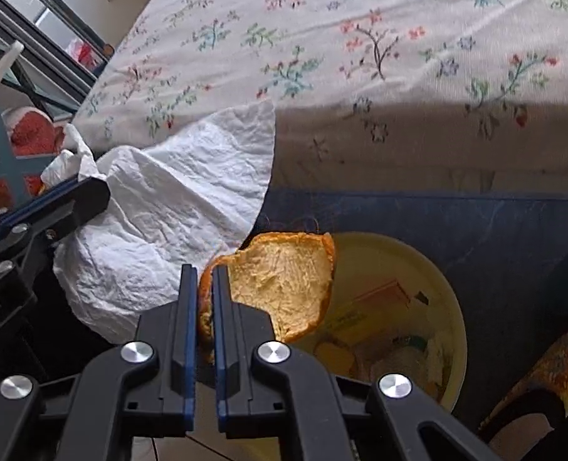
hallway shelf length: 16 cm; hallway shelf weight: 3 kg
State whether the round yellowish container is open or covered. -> It is open at the top, with things visible inside.
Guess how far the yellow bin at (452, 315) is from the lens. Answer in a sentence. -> In camera coordinates, the yellow bin at (452, 315) has a depth of 27.2 cm.
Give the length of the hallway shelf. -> The hallway shelf is 16 cm long.
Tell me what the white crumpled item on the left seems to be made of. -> It seems to be made of thin paper or cloth, like a tissue or napkin.
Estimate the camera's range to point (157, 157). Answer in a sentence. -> The image puts point (157, 157) at a depth of 18.0 cm.
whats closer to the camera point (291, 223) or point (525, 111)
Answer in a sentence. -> For point (291, 223) versus point (525, 111), closer to the camera is point (525, 111).
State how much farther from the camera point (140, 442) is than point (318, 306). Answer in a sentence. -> The additional distance from the camera to point (140, 442), beyond point (318, 306), is 46.5 cm.
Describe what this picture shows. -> A dark gripper holds a browned, bread-like piece above a round yellowish container with some items in it, while a crumpled white sheet hangs at the left near a surface covered in flowery fabric.
